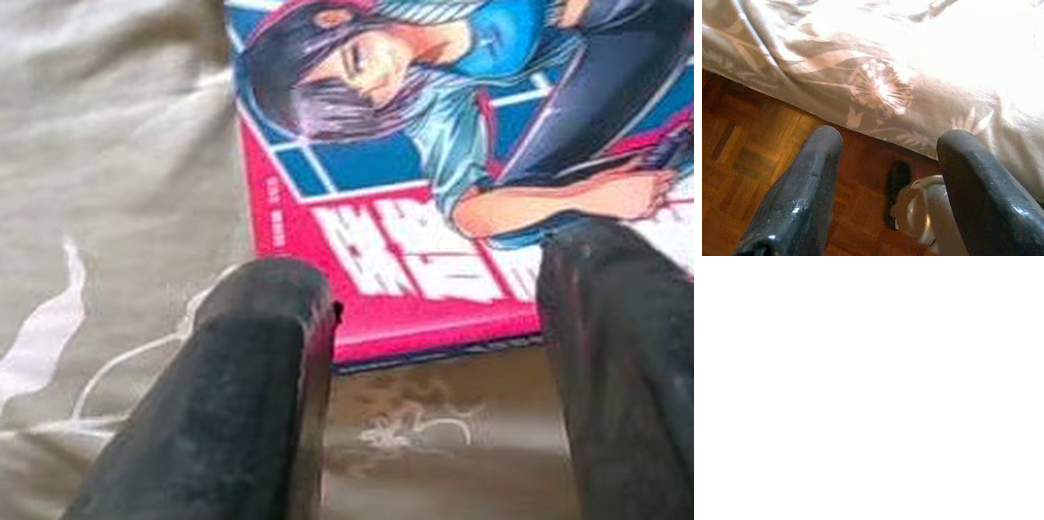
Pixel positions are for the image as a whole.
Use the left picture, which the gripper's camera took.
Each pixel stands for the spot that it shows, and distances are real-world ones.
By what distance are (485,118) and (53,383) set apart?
159 mm

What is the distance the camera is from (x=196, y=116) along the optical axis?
27.2 centimetres

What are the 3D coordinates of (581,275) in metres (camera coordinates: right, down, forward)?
(0.026, 0.002, 0.090)

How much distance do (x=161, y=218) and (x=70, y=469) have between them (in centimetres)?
8.6

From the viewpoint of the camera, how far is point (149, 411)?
67mm

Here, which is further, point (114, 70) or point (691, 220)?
point (114, 70)

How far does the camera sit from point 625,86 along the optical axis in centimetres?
22.7

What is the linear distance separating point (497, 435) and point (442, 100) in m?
0.100

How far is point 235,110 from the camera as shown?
270 mm

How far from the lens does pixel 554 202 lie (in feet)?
0.741

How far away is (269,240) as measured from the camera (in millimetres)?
246

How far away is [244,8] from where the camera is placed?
26.2cm

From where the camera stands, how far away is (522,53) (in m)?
0.237

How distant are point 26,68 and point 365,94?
0.398ft

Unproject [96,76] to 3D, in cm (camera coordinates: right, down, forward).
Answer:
(-8.2, -6.0, 28.4)

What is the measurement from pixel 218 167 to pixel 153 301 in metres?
0.047

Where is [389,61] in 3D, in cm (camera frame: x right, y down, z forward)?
(1.3, -5.8, 24.8)

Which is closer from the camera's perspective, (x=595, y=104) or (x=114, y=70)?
(x=595, y=104)

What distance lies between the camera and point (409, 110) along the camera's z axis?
0.243m

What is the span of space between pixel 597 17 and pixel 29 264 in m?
0.194

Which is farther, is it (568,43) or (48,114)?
(48,114)
